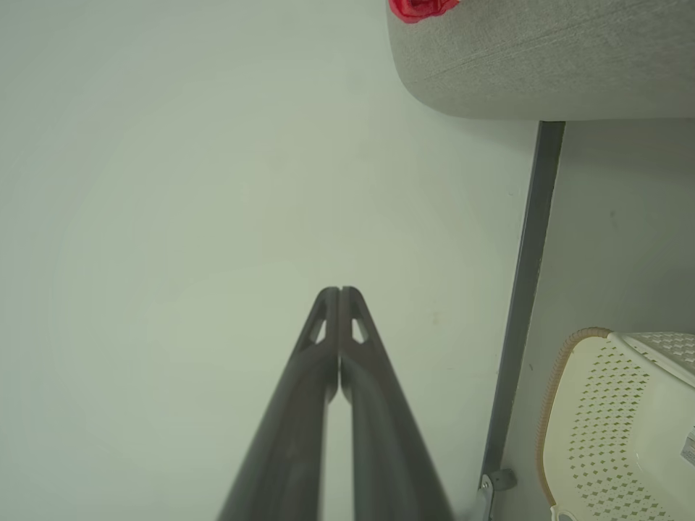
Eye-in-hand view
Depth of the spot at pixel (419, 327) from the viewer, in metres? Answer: ~0.706 m
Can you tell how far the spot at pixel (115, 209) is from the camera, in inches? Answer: ~21.4 in
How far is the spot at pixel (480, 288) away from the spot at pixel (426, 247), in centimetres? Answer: ~15.0 cm
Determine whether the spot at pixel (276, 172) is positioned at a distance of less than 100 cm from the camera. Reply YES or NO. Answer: YES
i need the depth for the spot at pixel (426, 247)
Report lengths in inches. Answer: ~25.4 in
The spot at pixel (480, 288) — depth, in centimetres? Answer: ~69.3 cm
